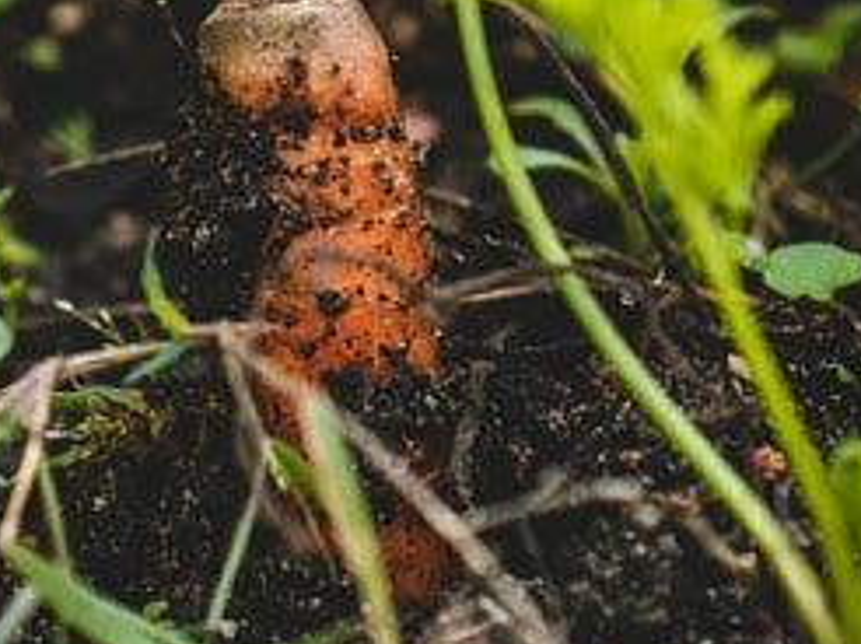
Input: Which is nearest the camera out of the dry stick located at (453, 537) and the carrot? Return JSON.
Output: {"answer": "dry stick"}
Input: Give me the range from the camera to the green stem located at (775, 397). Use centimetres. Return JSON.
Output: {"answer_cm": 37.2}
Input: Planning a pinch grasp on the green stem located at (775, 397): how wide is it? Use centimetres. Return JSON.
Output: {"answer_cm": 0.4}
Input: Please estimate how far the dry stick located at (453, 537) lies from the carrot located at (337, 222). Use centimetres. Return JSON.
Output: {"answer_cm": 7.4}
